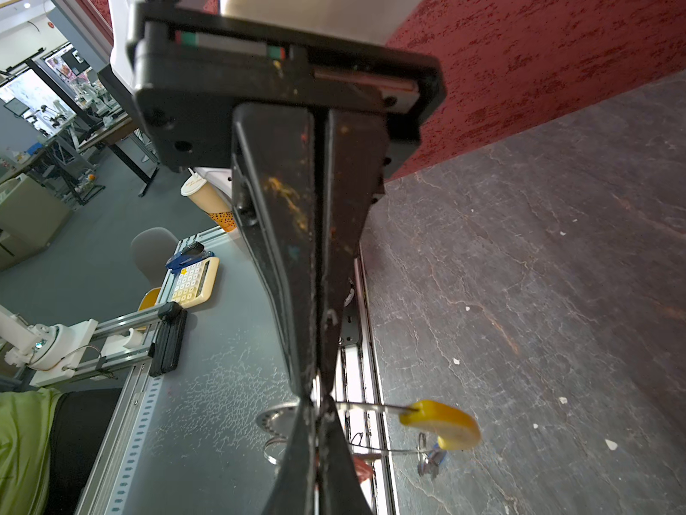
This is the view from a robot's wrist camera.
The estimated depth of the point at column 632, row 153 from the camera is 520 mm.
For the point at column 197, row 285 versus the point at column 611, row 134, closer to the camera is the point at column 611, row 134.
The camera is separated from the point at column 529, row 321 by 431 mm.
